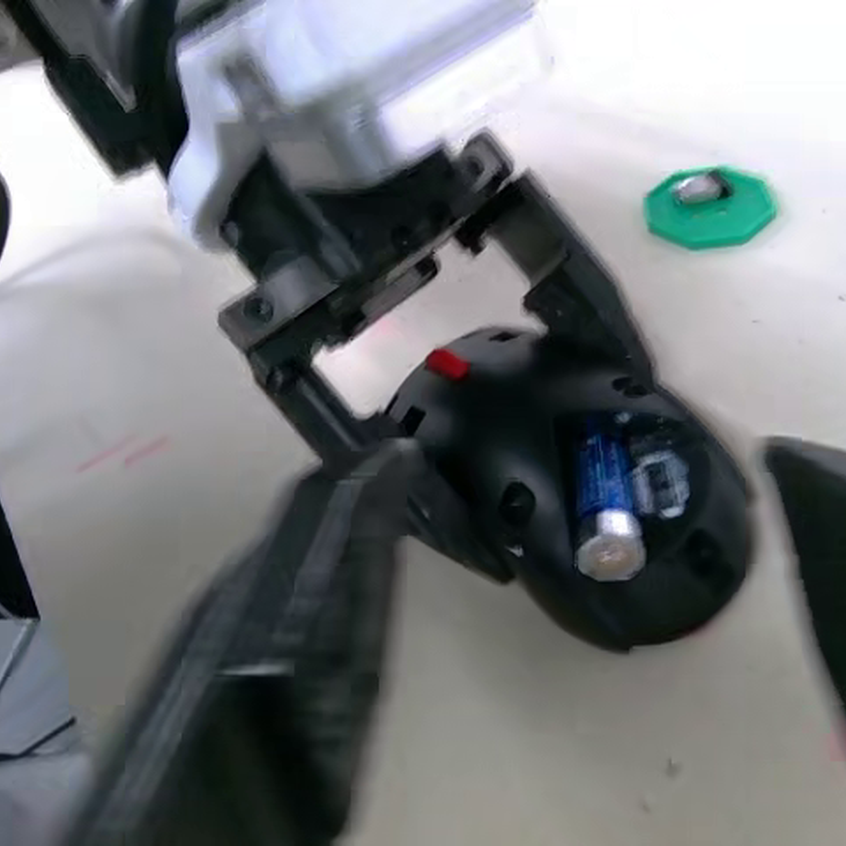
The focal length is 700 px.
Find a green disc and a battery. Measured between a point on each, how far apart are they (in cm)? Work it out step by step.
Green disc: pixel (725, 221), depth ≈ 24.1 cm
Battery: pixel (612, 550), depth ≈ 14.3 cm
Offset in the image plane ≈ 11.0 cm
Depth offset = 24.1 − 14.3 = 9.8 cm
Total distance = √(offset in the image plane² + depth offset²) = √(11.0² + 9.8²) = 14.7 cm
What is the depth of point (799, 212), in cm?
24.4
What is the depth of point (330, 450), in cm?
15.7
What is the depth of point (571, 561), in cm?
14.8
